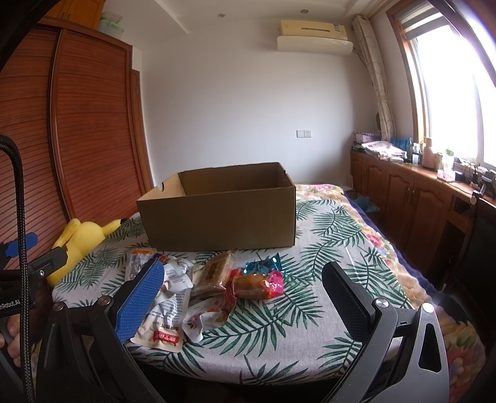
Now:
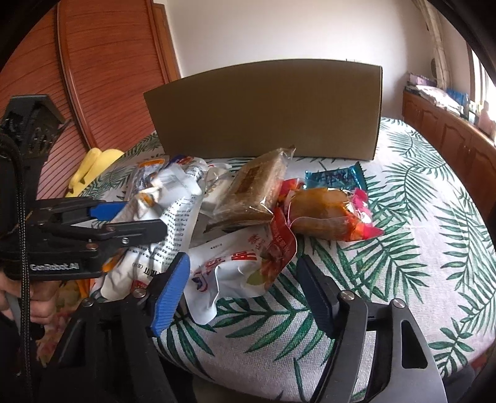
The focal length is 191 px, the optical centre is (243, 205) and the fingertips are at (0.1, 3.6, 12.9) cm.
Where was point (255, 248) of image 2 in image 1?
[218, 306]
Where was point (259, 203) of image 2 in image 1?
[218, 284]
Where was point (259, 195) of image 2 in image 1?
[218, 280]
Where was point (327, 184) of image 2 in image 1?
[257, 269]
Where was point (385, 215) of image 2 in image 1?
[295, 282]
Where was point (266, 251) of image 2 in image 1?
[223, 307]
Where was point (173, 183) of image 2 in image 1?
[175, 277]
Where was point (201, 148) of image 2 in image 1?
[179, 244]
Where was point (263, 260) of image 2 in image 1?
[222, 311]
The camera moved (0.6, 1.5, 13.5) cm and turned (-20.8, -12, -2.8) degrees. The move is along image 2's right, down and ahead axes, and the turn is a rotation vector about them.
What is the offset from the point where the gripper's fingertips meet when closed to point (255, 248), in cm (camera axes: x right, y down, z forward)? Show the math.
Same point in image 1: (218, 306)
Lens distortion: too large to triangulate
Depth by eye ≈ 12.8 cm
Right of the camera = (x − centre x) × depth ÷ focal length = (255 − 243) × 12.8 ÷ 191 = 0.8 cm
Down from the camera = (y − centre y) × depth ÷ focal length = (248 − 205) × 12.8 ÷ 191 = 2.9 cm
Offset = (right, down, depth) − fingertips = (0.8, 2.9, 12.8) − (0.1, 3.6, 12.9) = (0.7, -0.7, -0.1) cm
Between the fingers? yes
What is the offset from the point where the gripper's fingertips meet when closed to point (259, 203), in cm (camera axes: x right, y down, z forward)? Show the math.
Same point in image 1: (218, 284)
Lens distortion: small
With the camera's turn undone = (218, 284) rotated by (20.8, 12, 2.8) degrees = (257, 210)
Disparity in y = 210 − 203 = 7 px, too small to triangulate
Depth by eye ≈ 12.8 cm
Right of the camera = (x − centre x) × depth ÷ focal length = (259 − 243) × 12.8 ÷ 191 = 1.1 cm
Down from the camera = (y − centre y) × depth ÷ focal length = (203 − 205) × 12.8 ÷ 191 = -0.1 cm
Offset = (right, down, depth) − fingertips = (1.1, -0.1, 12.8) − (0.1, 3.6, 12.9) = (1.0, -3.7, -0.1) cm
Between the fingers? no
